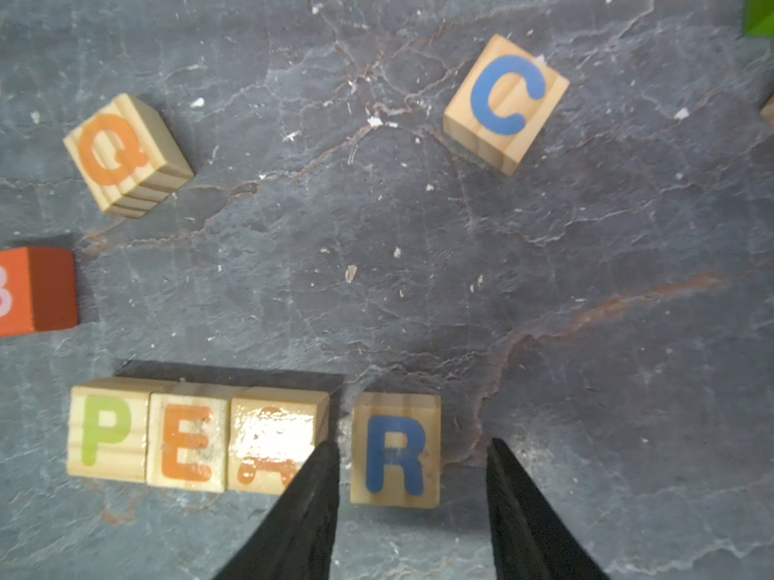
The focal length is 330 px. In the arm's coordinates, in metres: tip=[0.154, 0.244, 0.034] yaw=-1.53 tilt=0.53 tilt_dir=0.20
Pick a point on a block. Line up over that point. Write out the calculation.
Block: pixel (397, 421)
Spot straight below the gripper: (419, 448)
Offset right in the image ≈ -0.008 m
Offset up in the image ≈ 0.008 m
Image right, in the arm's axes = (cos(yaw), sin(yaw)) = (cos(-1.53), sin(-1.53)) = (0.041, -0.999)
Image up, in the arm's axes = (-sin(yaw), cos(yaw)) = (0.999, 0.041)
Move = offset right × image right + offset up × image up = -0.008 × (0.041, -0.999) + 0.008 × (0.999, 0.041) = (0.008, 0.008) m
Goal = tip + move = (0.154, 0.244) + (0.008, 0.008) = (0.162, 0.252) m
Distance to move = √(0.008² + 0.008²) = 0.011 m
Lined up before moving (within 0.02 m)? 0.011 < 0.02, so yes
